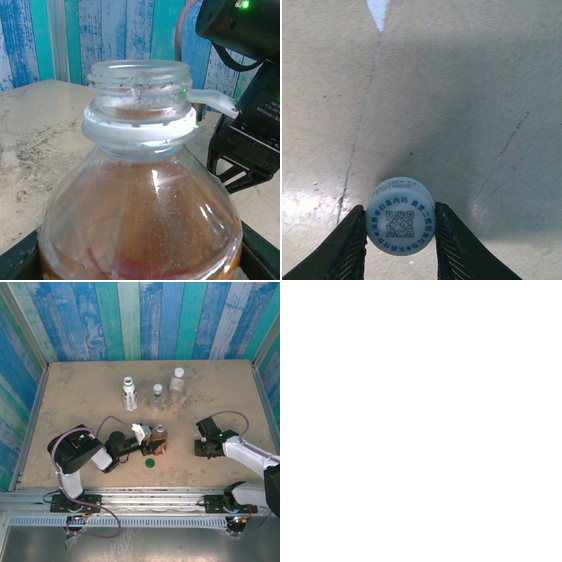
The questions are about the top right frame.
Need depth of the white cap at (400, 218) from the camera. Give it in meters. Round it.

0.09

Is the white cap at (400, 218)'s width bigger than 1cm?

yes

